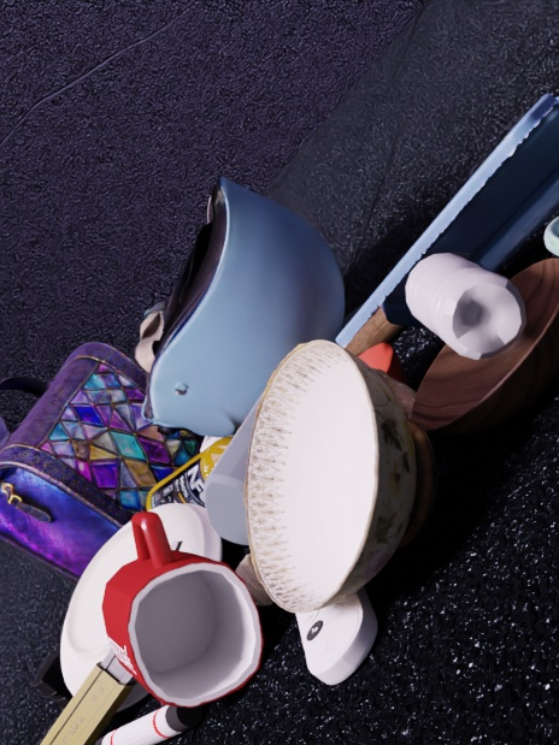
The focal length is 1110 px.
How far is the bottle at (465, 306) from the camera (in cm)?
61.2
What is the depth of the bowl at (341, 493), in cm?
58.9
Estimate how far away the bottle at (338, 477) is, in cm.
68.3
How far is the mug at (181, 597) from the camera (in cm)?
69.0
